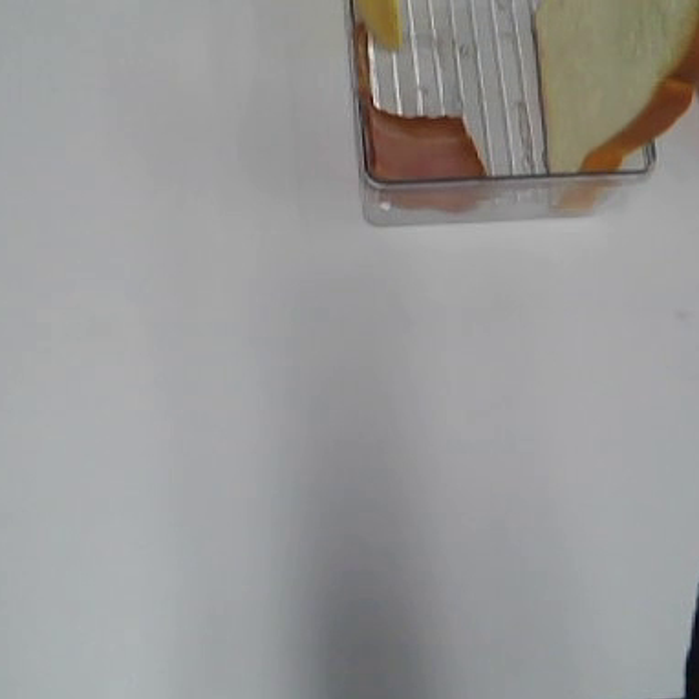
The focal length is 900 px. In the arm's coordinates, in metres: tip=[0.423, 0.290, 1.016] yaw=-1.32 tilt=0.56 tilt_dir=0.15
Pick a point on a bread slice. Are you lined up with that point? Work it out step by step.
Bread slice: at (624, 63)
Where the gripper would land: (268, 596)
Gap right in the image ≈ 0.144 m
Gap up in the image ≈ 0.224 m
Image right, in the arm's axes = (cos(yaw), sin(yaw)) = (cos(-1.32), sin(-1.32)) = (0.248, -0.969)
Image up, in the arm's axes = (-sin(yaw), cos(yaw)) = (0.969, 0.248)
Move = gap right × image right + gap up × image up = 0.144 × (0.248, -0.969) + 0.224 × (0.969, 0.248) = (0.253, -0.084) m
New position = tip + move = (0.423, 0.290) + (0.253, -0.084) = (0.676, 0.206) m
Distance to move = √(0.253² + (-0.084)²) = 0.267 m
Lined up (within 0.02 m)? 0.267 ≥ 0.02, so no
